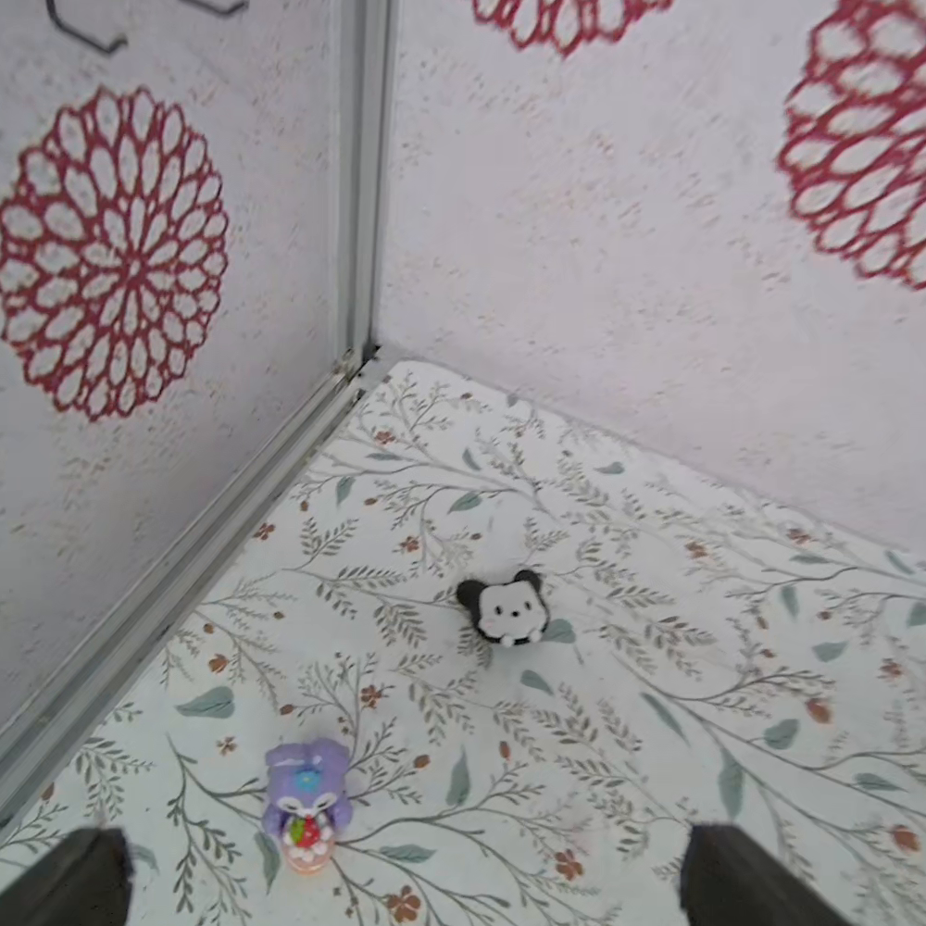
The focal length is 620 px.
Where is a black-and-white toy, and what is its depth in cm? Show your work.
Pixel: (504, 612)
Edge pixels: (469, 617), (545, 603)
Span in pixels = sqrt((545 - 469)^2 + (617 - 603)^2) = 77 px
True span: about 5.2 cm
Distance = focal length * true span / span in pixels = 620 * 5.2 / 77 = 41.9 cm
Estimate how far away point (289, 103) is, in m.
0.412
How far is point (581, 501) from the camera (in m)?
0.498
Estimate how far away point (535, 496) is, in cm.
49.8
